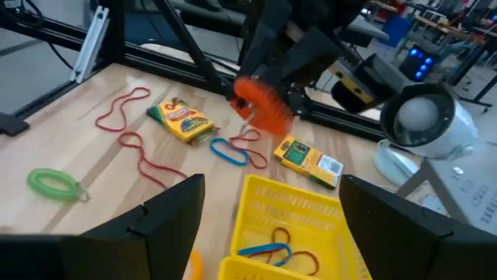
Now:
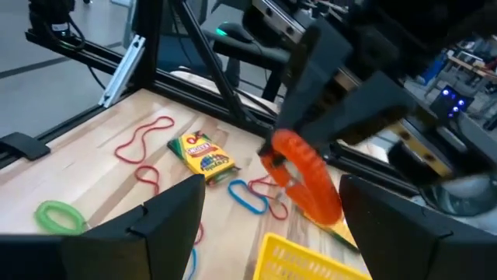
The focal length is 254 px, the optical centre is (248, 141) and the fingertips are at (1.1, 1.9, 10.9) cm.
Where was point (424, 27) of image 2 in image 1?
out of view
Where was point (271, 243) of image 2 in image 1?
[252, 184]
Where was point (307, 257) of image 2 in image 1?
[286, 193]
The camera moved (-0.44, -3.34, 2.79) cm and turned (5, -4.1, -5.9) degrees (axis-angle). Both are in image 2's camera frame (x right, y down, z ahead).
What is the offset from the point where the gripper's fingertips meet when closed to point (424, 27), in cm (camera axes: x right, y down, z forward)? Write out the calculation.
In image 1: out of view, so can't triangulate
Depth by eye ≈ 13.8 cm
Right of the camera = (x - centre x) × depth / focal length = (424 - 248) × 13.8 / 254 = 9.6 cm
Down from the camera = (y - centre y) × depth / focal length = (27 - 141) × 13.8 / 254 = -6.2 cm
Offset = (right, down, depth) - fingertips = (9.6, -6.2, 13.8) - (1.1, 1.9, 10.9) = (8.5, -8.1, 2.9) cm
Between the fingers? no
